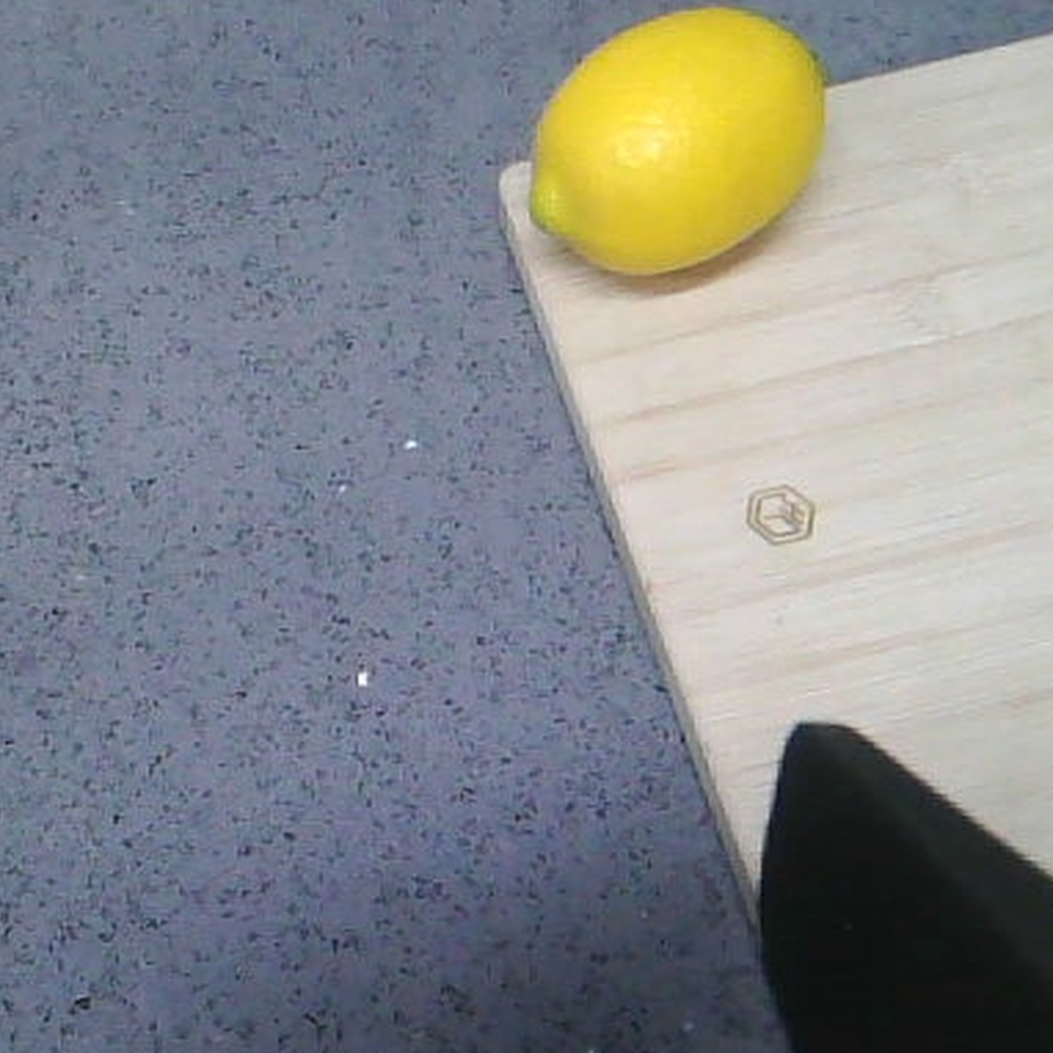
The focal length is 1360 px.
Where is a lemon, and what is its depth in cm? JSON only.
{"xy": [676, 144], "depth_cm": 35.2}
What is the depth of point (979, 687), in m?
0.324
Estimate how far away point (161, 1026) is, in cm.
32.3
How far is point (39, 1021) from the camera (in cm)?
32.8
